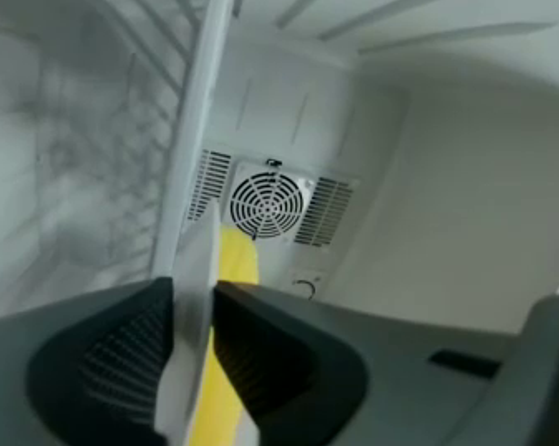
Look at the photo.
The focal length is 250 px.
Judging by depth only, is the spot at x=165, y=242 nearer to the viewer than the spot at x=433, y=174?
Yes.
the depth at the spot at x=120, y=65?
Maybe 0.174 metres.
Depth of the spot at x=95, y=171 minus depth of the spot at x=123, y=55?
It's 0.054 metres deeper.
